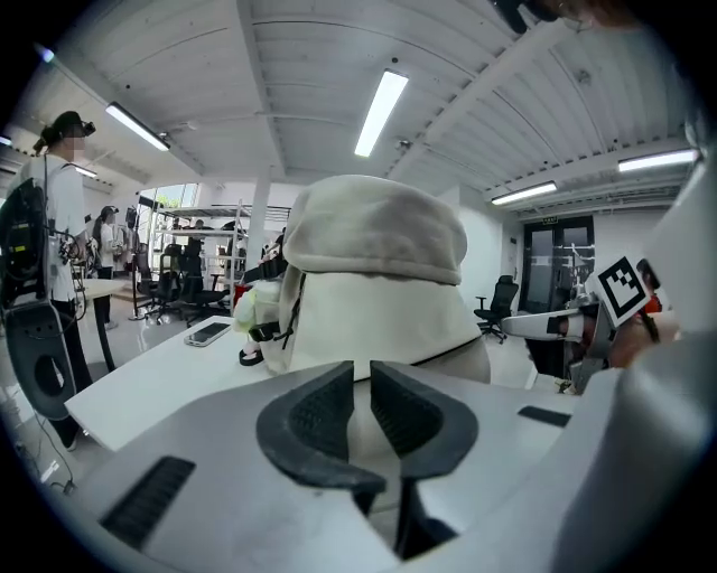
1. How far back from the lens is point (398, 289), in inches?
Roughly 8.4in
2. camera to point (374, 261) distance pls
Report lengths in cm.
Roughly 21.3cm
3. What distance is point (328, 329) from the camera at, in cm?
Roughly 16.8cm
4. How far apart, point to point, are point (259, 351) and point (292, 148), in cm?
Roughly 337.3cm
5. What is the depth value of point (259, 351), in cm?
Roughly 31.9cm
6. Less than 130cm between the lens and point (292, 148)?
No
